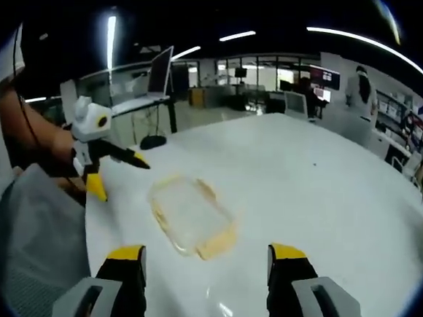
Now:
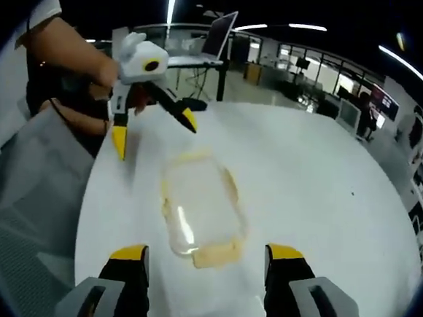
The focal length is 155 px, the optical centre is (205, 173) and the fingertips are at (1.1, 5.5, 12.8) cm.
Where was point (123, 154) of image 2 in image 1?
[105, 196]
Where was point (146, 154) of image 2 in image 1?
[128, 189]
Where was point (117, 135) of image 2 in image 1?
[94, 181]
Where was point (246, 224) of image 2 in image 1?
[233, 218]
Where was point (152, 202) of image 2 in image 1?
[149, 223]
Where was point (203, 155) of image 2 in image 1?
[177, 177]
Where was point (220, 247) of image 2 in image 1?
[217, 237]
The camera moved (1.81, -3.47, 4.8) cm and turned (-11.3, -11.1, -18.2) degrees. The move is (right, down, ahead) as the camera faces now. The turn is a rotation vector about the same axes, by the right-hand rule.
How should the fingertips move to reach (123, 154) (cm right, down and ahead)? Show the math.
Match in image 1: (105, 196)
Lens distortion: too large to triangulate
Depth by eye: about 19.7 cm
Right of the camera: about -11.6 cm
Down from the camera: about -2.7 cm
Offset = (right, down, depth) - fingertips = (-11.6, -2.7, 19.7) - (1.1, 5.5, 12.8) = (-12.7, -8.2, 6.9) cm
Would the fingertips close on that exact spot? no
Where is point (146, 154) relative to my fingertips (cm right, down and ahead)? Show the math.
Match in image 1: (128, 189)
Lens distortion: too large to triangulate
Depth by eye: about 29.7 cm
Right of the camera: about -11.8 cm
Down from the camera: about -3.8 cm
Offset = (right, down, depth) - fingertips = (-11.8, -3.8, 29.7) - (1.1, 5.5, 12.8) = (-12.9, -9.3, 16.9) cm
Would the fingertips close on that exact spot? no
